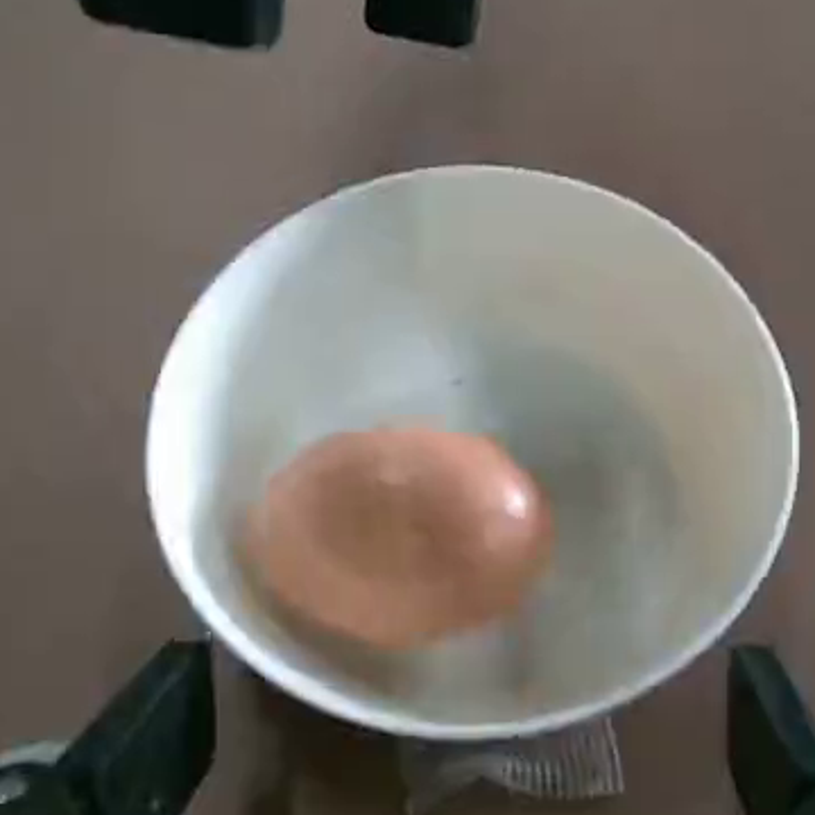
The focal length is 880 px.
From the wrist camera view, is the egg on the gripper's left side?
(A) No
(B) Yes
(B)
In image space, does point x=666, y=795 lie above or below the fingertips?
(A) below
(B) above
(A)
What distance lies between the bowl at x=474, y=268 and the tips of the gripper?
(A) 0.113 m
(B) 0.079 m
(B)
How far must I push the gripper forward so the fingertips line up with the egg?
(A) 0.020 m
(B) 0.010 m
(B)
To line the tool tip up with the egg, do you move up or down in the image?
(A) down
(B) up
(B)
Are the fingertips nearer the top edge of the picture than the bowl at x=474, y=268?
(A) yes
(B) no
(B)
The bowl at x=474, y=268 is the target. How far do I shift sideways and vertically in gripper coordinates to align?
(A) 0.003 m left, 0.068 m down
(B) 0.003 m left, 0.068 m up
(B)
